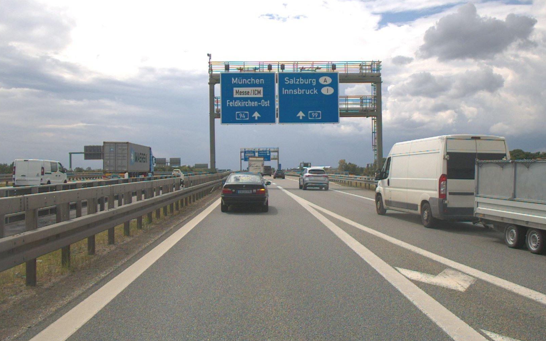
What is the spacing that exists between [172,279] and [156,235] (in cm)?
519

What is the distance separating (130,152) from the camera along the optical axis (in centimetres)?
5474

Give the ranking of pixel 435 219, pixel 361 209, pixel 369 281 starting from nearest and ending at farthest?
pixel 369 281 < pixel 435 219 < pixel 361 209

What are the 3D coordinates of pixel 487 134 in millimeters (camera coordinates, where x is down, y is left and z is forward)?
(-884, -5443, 13802)

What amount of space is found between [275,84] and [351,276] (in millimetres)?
39806

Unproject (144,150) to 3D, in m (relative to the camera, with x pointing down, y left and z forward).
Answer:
(-2.20, 14.71, 62.44)

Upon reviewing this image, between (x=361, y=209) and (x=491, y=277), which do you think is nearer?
(x=491, y=277)

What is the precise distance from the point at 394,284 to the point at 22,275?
5294 millimetres

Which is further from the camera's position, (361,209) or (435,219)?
(361,209)

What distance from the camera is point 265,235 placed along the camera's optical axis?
12.4 meters

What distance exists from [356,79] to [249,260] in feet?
132

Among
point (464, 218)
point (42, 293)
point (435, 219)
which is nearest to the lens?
point (42, 293)

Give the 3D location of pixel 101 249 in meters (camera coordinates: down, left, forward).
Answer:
(1.45, 3.30, 10.52)

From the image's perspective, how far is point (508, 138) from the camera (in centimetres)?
1385

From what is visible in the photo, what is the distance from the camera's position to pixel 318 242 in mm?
11351

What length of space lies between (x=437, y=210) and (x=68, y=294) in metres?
10.4

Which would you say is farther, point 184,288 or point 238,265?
point 238,265

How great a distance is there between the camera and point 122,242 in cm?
1154

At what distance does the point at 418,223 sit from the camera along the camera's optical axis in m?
15.9

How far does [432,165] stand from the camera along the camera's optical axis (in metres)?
14.8

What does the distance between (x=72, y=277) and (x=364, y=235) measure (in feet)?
22.5

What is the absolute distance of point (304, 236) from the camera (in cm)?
1228

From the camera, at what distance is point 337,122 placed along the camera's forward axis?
4699cm
